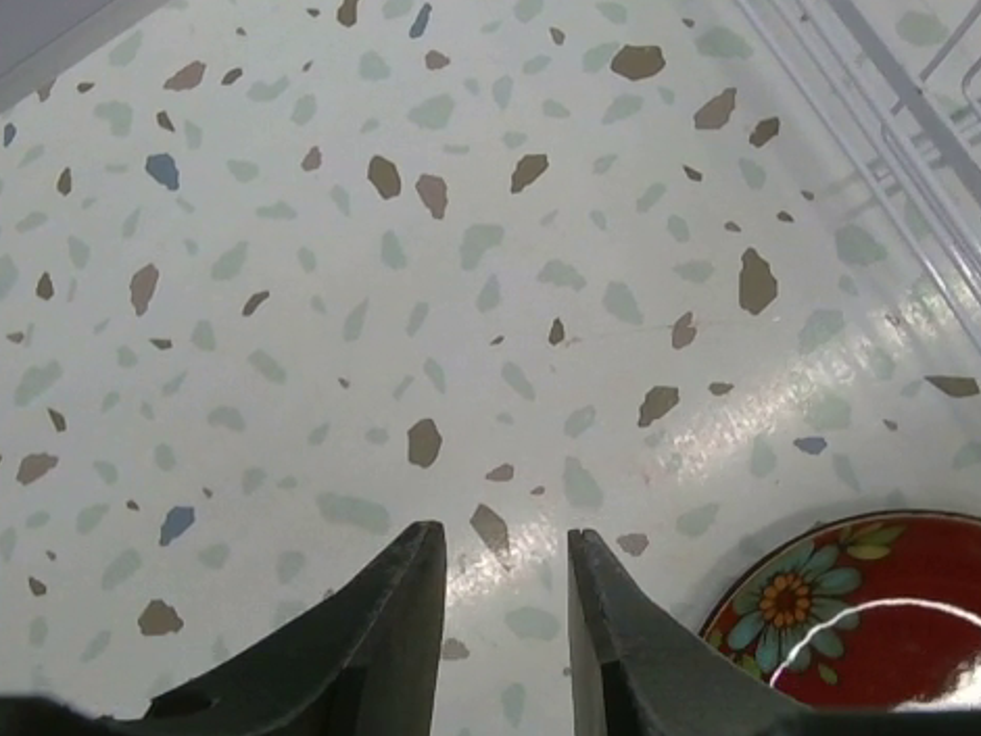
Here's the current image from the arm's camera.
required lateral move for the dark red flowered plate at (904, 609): right
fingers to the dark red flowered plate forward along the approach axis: 0.05 metres
